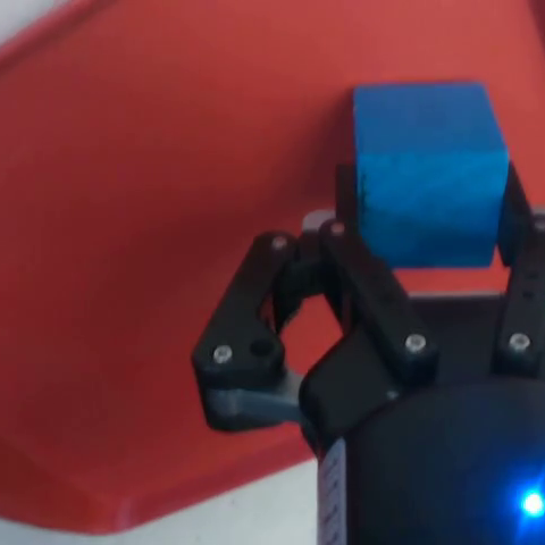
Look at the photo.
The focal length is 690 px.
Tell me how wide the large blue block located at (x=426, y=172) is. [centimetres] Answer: Roughly 4.5 centimetres.
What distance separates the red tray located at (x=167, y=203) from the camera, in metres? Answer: Roughly 0.285 metres.
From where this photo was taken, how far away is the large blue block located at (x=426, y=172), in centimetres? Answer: Roughly 20.6 centimetres.
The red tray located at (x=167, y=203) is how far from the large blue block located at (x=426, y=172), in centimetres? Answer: Roughly 12.4 centimetres.
